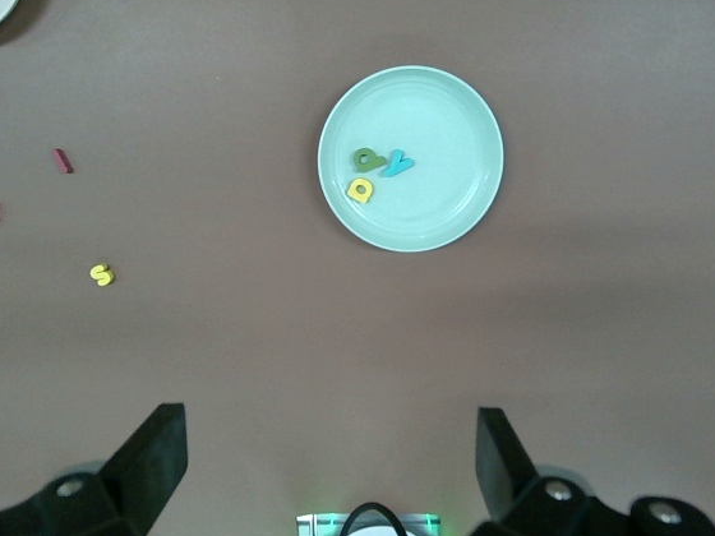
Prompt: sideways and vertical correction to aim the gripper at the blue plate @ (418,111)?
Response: 6.9 cm right, then 15.3 cm up

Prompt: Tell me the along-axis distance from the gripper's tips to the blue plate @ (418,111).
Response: 39.2 cm

